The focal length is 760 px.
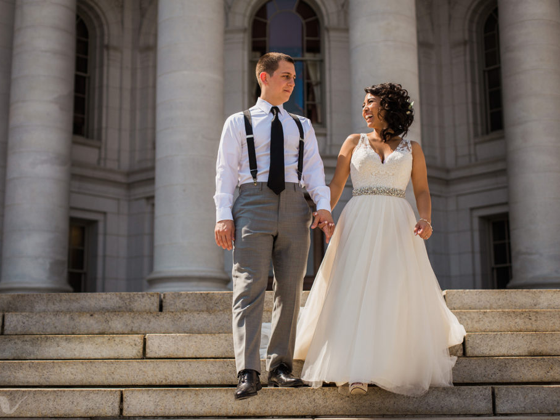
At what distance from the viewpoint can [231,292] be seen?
8180 millimetres

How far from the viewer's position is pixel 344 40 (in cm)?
2017

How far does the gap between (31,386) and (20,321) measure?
1.30 metres

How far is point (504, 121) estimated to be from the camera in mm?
18374

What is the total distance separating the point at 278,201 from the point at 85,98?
53.5ft

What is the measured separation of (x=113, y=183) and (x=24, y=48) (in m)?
4.99

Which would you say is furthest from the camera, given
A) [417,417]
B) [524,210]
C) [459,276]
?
[459,276]

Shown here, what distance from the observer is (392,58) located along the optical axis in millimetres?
13676

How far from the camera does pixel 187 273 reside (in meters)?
13.3

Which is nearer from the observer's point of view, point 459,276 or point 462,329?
point 462,329

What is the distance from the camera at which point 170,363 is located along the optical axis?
6224 millimetres

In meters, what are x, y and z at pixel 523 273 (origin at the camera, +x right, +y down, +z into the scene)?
(5.11, 1.34, 15.99)

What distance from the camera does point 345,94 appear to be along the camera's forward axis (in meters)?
20.1

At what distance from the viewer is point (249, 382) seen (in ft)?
16.7

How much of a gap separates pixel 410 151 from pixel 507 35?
1180cm

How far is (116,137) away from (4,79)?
3915mm

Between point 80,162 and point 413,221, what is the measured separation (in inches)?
580

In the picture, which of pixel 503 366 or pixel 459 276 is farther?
pixel 459 276

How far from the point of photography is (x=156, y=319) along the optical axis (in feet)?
24.8

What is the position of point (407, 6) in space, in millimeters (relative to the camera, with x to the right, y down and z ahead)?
(2362, -3772, 14065)

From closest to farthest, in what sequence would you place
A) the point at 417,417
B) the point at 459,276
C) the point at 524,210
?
the point at 417,417
the point at 524,210
the point at 459,276

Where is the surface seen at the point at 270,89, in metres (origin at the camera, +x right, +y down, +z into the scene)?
(-0.07, -0.89, 5.61)

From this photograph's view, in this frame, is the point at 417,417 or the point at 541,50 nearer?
the point at 417,417
